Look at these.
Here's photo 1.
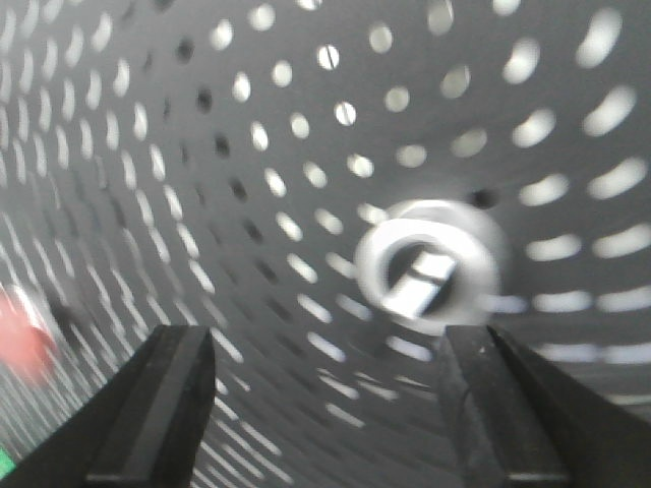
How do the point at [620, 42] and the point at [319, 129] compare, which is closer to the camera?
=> the point at [620, 42]
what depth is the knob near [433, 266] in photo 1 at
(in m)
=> about 0.136 m
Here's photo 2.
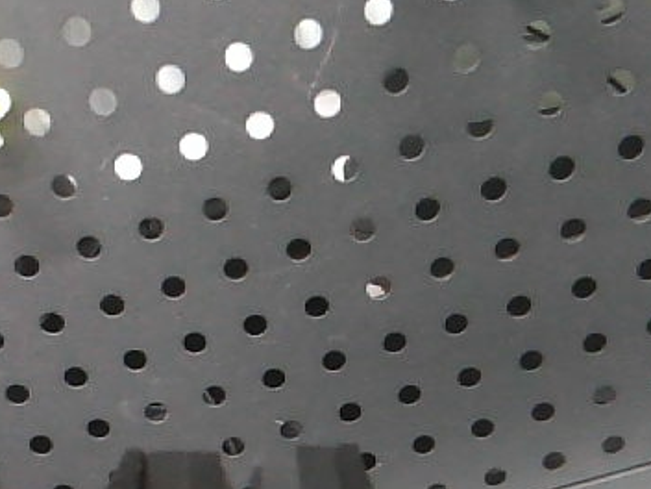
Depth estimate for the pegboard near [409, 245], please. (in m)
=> about 0.217 m
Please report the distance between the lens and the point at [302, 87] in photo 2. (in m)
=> about 0.202 m
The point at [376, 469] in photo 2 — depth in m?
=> about 0.241 m
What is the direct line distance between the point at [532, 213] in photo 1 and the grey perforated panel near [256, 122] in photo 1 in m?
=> about 0.083 m
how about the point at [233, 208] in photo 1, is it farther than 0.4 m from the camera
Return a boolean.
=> false
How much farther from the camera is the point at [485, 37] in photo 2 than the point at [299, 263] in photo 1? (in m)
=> 0.033 m
